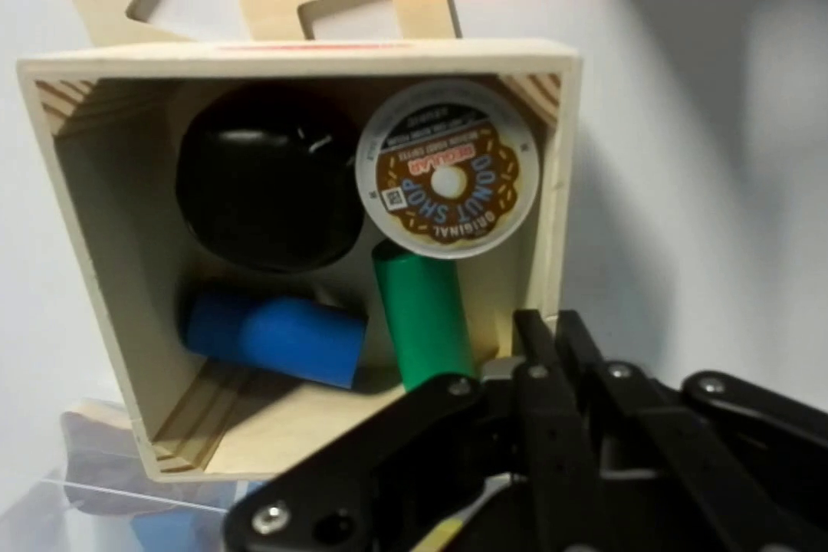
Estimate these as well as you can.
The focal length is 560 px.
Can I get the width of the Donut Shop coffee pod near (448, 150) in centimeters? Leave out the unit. 5
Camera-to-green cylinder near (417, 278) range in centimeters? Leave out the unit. 19
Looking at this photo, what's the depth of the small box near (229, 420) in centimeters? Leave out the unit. 21
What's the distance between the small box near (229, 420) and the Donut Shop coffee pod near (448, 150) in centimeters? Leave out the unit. 13
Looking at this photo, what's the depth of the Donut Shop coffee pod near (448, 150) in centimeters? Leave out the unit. 15
